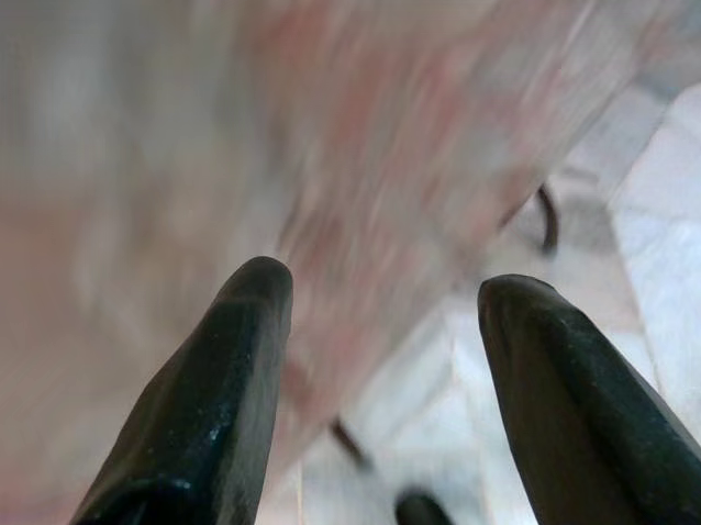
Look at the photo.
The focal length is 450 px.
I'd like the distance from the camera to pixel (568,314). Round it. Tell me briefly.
Close to 7cm.
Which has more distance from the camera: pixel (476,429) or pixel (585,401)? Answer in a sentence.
I'd go with pixel (476,429).
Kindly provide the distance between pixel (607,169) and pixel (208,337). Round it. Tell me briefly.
Looks like 95cm.
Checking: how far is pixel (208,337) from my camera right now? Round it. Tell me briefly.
Around 7cm.
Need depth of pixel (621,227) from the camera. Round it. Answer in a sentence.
The camera is 80cm from pixel (621,227).
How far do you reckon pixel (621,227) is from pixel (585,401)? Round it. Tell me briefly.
About 88cm.
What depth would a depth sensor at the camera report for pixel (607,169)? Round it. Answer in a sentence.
It's roughly 84cm from the lens.
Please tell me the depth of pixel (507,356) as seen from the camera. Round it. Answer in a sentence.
I'd estimate 9cm.
